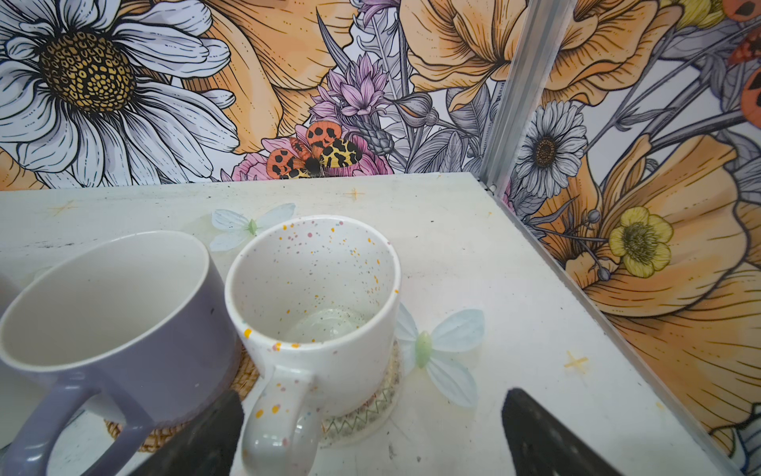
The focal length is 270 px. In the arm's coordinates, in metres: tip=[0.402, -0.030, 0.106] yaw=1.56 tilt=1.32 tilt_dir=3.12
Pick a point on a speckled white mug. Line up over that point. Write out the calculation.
Speckled white mug: pixel (313, 296)
Spot straight below the gripper: (372, 472)
Error right in the picture ≈ -0.047 m
Error up in the picture ≈ 0.096 m
Picture right, in the arm's axes = (cos(yaw), sin(yaw)) = (cos(1.56), sin(1.56)) = (0.011, 1.000)
Picture up, in the arm's axes = (-sin(yaw), cos(yaw)) = (-1.000, 0.011)
Move = error right · picture right + error up · picture up = -0.047 · (0.011, 1.000) + 0.096 · (-1.000, 0.011) = (-0.097, -0.046) m
Target = tip + move = (0.402, -0.030) + (-0.097, -0.046) = (0.305, -0.076) m
Distance to move = √((-0.097)² + (-0.046)²) = 0.107 m
Lined up before moving (within 0.02 m)? 0.107 ≥ 0.02, so no
